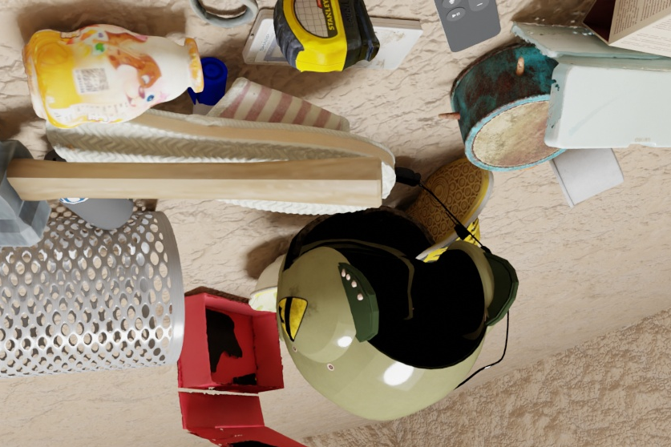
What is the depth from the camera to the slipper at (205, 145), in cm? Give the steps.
Edge pixels: (44, 125), (364, 209)
Physical span parallel to the image plane ≈ 25.6 cm
Span in the image = √((364 − 44)² + (209 − 125)²) = 331 px
Focal length ≈ 740 px
Depth = focal length × physical span / span in the image = 740 × 25.6 / 331 = 57.2 cm
